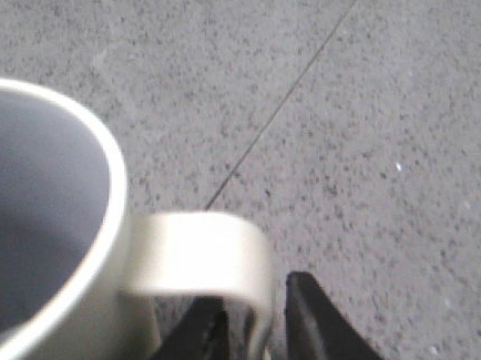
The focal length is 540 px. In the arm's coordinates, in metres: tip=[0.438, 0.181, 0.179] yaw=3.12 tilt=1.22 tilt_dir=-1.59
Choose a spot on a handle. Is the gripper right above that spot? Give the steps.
Handle: pixel (201, 253)
Where the gripper would land: (261, 317)
Error right in the image: about -0.010 m
Error up in the image: about -0.004 m
Image right, in the arm's axes = (cos(yaw), sin(yaw)) = (cos(3.12), sin(3.12)) = (-1.000, 0.022)
Image up, in the arm's axes = (-sin(yaw), cos(yaw)) = (-0.022, -1.000)
Move = error right * image right + error up * image up = -0.010 * (-1.000, 0.022) + (-0.004) * (-0.022, -1.000) = (0.010, 0.004) m
Target = tip + move = (0.438, 0.181) + (0.010, 0.004) = (0.448, 0.185) m
Length of the move = sqrt(0.010^2 + 0.004^2) = 0.011 m
Lined up (within 0.02 m)? 0.011 < 0.02, so yes
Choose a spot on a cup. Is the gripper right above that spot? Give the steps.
Cup: pixel (8, 248)
Where the gripper would land: (261, 317)
Error right in the image: about -0.067 m
Error up in the image: about 0.030 m
Image right, in the arm's axes = (cos(yaw), sin(yaw)) = (cos(3.12), sin(3.12)) = (-1.000, 0.022)
Image up, in the arm's axes = (-sin(yaw), cos(yaw)) = (-0.022, -1.000)
Move = error right * image right + error up * image up = -0.067 * (-1.000, 0.022) + 0.030 * (-0.022, -1.000) = (0.066, -0.031) m
Target = tip + move = (0.438, 0.181) + (0.066, -0.031) = (0.504, 0.150) m
Length of the move = sqrt(0.066^2 + (-0.031)^2) = 0.073 m
Lined up (within 0.02 m)? 0.073 >= 0.02, so no
